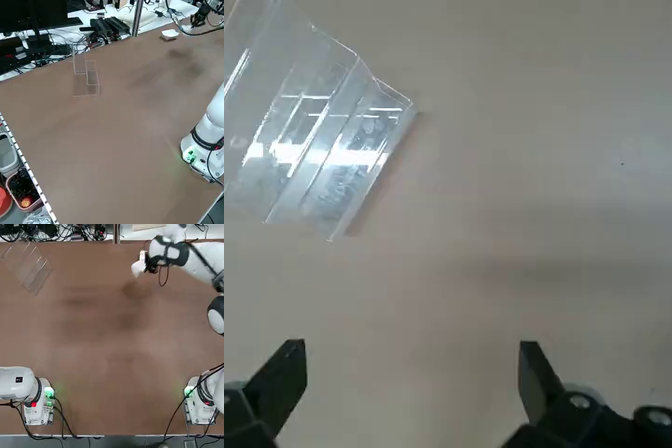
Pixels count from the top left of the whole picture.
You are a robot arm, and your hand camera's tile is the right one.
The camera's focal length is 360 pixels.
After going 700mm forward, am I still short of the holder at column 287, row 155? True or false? False
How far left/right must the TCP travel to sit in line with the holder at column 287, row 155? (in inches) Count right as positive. -7
